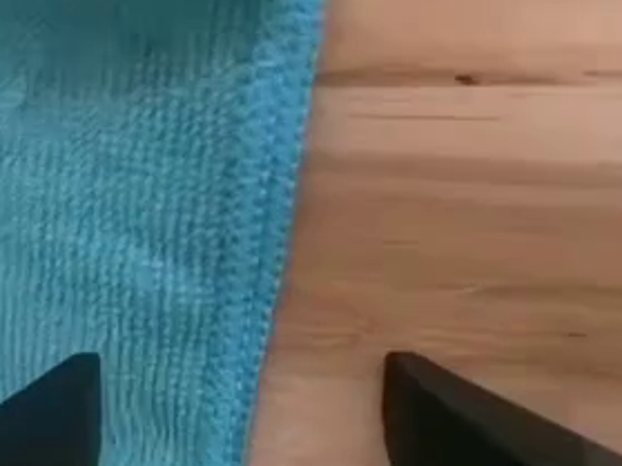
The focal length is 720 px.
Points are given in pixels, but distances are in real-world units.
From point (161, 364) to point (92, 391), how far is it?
0.023 meters

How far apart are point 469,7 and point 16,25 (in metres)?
0.065

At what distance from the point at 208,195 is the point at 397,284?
3.1cm

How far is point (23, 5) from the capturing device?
0.343ft

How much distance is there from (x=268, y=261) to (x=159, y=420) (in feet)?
0.108

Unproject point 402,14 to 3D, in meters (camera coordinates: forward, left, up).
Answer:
(0.101, -0.012, 0.029)

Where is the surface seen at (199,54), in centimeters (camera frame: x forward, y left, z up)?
(10.3, 1.6, 2.6)

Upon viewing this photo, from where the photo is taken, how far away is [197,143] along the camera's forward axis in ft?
0.348

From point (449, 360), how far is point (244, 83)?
0.164ft

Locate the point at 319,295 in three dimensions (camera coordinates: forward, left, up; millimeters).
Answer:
(110, -1, -9)

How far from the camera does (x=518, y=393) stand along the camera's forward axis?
11.0cm

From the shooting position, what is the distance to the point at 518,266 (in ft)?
0.350

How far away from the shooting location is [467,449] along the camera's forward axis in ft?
0.274

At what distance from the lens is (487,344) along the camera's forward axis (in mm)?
109

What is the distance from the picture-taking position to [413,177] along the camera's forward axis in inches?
4.15

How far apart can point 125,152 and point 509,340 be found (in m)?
0.062

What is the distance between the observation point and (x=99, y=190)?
10.9 centimetres

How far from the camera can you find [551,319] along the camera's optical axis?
0.353 ft
